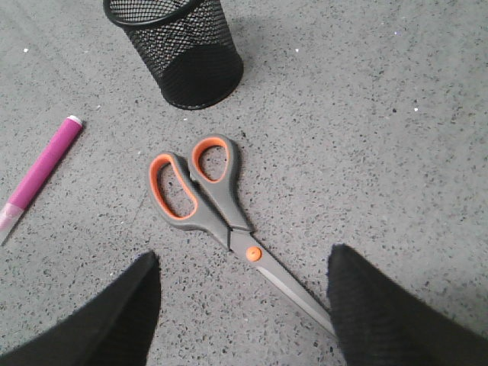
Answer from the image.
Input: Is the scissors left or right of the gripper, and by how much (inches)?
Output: Maybe 0.8 inches to the left.
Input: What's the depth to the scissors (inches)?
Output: About 10.6 inches from the camera.
